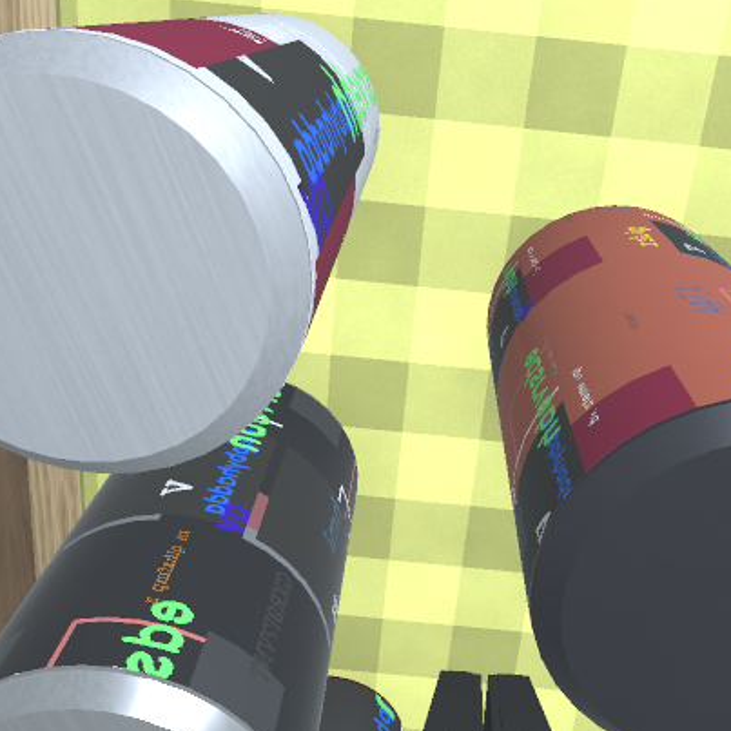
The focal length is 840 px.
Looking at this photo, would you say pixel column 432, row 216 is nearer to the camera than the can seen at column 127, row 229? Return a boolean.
False
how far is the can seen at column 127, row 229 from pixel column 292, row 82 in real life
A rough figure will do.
Roughly 2 in.
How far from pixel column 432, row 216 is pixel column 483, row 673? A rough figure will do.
Roughly 6 in.
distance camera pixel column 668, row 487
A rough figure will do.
Roughly 4 in.
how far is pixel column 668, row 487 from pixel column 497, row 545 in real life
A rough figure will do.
Roughly 6 in.
